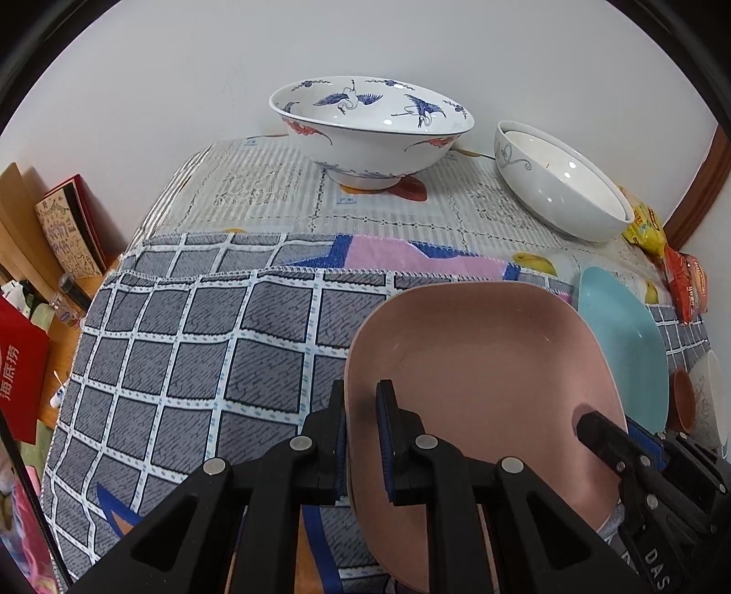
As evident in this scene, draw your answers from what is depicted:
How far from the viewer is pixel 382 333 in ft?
0.445

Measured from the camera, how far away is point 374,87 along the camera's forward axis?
9.30 inches

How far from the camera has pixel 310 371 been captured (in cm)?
14.2

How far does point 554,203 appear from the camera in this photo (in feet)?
0.657

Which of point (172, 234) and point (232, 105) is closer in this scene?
point (172, 234)

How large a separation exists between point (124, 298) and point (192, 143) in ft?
0.877

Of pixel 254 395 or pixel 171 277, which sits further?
pixel 171 277

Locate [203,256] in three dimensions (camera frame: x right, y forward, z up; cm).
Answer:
(-11.5, 17.9, 4.5)

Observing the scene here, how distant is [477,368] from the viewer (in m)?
0.140

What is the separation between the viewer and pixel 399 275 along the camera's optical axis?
6.73 inches

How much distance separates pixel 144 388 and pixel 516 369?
8.39 inches

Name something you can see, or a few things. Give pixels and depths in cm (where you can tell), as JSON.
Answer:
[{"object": "red bag", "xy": [23, 365]}, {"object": "teal square plate", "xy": [621, 347]}, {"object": "crane-painted bowl", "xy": [370, 123]}, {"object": "pink square plate", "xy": [479, 388], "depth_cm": 13.5}]

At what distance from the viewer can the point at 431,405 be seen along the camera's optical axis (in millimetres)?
131

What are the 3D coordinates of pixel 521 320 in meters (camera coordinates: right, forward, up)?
(0.094, 0.146, -0.001)

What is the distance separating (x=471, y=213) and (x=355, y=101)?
18.2 cm

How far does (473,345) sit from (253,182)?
0.773ft

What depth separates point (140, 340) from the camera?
0.456 feet

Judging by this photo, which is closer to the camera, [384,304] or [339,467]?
[339,467]
